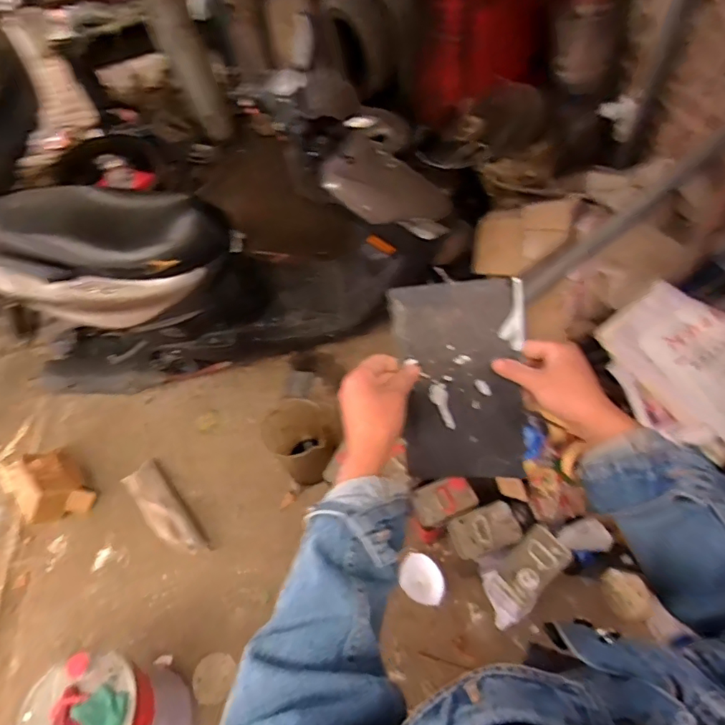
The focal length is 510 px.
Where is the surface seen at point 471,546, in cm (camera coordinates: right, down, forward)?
(27.2, 46.1, 128.5)

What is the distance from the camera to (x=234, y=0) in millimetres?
2319

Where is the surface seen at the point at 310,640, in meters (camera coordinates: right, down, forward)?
(-0.039, 0.207, 0.383)

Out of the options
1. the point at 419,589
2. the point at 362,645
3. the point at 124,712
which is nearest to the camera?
the point at 362,645

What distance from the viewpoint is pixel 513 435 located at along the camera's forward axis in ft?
1.888

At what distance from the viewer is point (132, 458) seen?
1.809m

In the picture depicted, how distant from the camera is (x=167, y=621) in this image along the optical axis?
149.2 cm

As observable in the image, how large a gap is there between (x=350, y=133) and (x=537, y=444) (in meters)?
0.851

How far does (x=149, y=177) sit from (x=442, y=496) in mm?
2101

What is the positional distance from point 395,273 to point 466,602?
3.207 feet

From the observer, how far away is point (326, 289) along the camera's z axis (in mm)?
1782

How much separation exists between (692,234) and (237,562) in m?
1.626

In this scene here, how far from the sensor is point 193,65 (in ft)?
8.080

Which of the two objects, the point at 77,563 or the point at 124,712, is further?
the point at 77,563

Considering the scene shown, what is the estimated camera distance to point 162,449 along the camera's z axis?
1.830 m

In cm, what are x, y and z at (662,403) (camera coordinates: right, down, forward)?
(65.2, 9.0, 111.5)

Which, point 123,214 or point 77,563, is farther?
point 77,563

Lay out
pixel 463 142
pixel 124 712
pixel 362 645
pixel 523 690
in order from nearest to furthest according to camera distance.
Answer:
pixel 523 690 < pixel 362 645 < pixel 124 712 < pixel 463 142

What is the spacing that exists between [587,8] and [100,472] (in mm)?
2393

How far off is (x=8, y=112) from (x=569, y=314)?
241.0cm

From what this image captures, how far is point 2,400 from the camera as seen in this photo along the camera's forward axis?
2054 mm

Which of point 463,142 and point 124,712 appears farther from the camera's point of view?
point 463,142

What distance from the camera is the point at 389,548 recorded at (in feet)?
1.398
